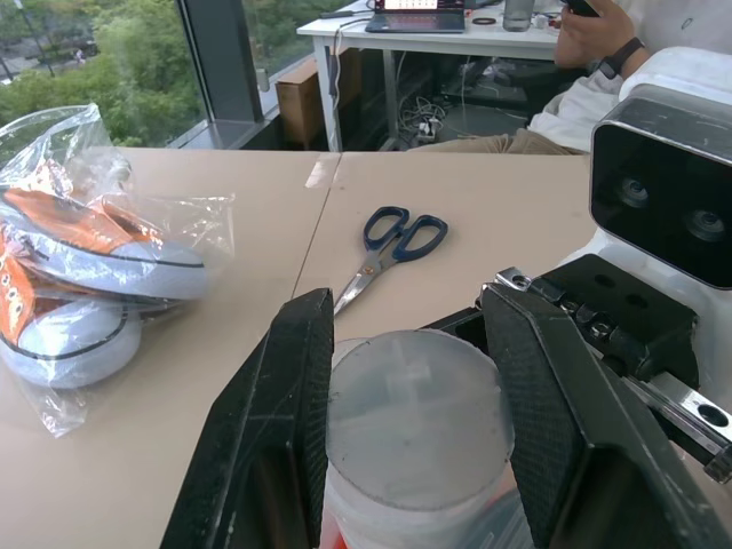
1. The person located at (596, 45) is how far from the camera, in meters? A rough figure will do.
about 0.88 m
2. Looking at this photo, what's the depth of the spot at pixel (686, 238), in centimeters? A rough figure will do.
about 11 cm
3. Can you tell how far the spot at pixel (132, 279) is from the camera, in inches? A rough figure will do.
about 13 in
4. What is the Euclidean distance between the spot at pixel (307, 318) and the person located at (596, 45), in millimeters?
about 1031 mm
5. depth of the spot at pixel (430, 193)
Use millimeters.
about 522 mm
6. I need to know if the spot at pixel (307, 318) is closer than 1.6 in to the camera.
no
